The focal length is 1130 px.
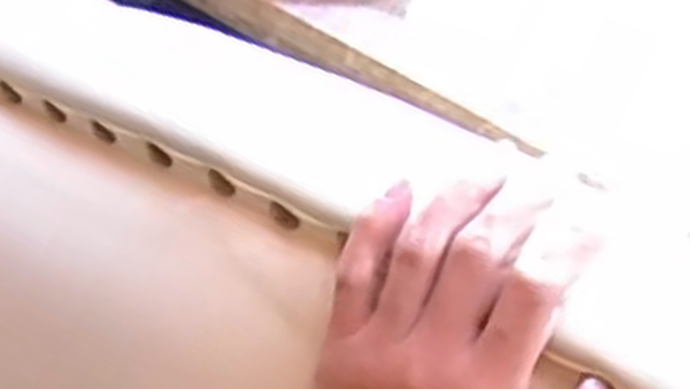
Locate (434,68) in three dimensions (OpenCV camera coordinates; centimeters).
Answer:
(3.8, -5.4, 48.4)

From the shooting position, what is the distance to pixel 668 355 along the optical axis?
1.242 feet

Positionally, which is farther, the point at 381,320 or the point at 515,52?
the point at 515,52

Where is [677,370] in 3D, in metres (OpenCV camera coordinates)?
(0.107, 0.056, 0.376)

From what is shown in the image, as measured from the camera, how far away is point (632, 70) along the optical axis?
0.485 metres

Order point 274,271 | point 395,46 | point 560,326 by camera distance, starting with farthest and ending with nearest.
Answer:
point 395,46, point 274,271, point 560,326

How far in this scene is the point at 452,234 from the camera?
0.382 metres

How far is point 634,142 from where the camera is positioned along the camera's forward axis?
0.465 meters

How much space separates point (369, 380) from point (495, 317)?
1.93 inches

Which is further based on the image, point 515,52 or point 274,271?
point 515,52

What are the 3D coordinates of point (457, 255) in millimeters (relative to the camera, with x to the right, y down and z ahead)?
(37, 20, 380)

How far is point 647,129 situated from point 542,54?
0.181 ft

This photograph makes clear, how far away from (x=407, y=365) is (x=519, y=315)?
4.2 cm

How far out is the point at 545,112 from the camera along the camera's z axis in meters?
0.472

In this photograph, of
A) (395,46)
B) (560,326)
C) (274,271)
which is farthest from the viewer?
(395,46)

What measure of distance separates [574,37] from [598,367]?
17.1 cm

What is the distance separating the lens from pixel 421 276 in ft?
1.256

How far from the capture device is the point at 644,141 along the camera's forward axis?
1.530 ft

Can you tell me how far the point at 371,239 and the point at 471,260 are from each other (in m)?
0.036

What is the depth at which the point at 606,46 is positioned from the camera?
492 mm

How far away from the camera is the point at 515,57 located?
1.608 feet

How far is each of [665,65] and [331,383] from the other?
0.203 m
